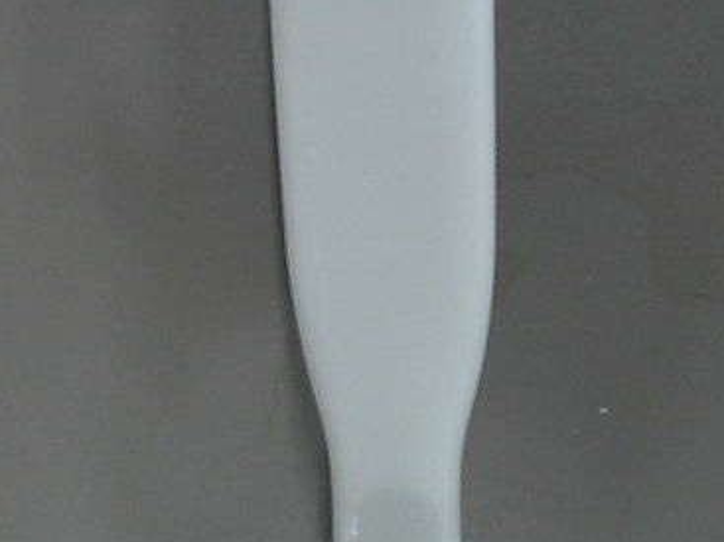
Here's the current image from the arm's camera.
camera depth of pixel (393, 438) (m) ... 0.21
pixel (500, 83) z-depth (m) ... 0.21
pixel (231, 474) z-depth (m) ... 0.23
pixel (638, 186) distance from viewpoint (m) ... 0.21
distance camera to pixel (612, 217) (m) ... 0.21
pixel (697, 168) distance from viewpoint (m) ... 0.21
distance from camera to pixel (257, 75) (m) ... 0.21
